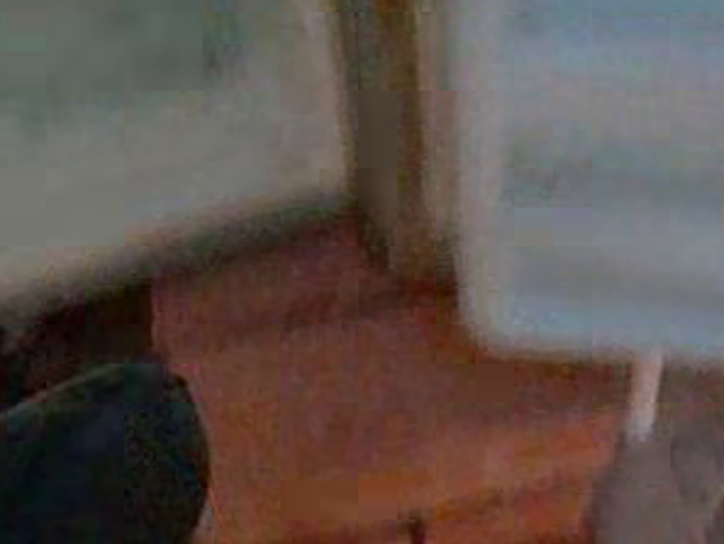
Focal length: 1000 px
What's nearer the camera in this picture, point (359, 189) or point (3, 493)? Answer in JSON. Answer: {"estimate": "point (3, 493)"}
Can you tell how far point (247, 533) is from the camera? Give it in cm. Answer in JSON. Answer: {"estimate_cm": 43.7}
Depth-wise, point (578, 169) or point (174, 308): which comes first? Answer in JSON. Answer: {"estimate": "point (578, 169)"}
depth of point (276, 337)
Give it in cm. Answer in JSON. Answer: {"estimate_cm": 45.7}
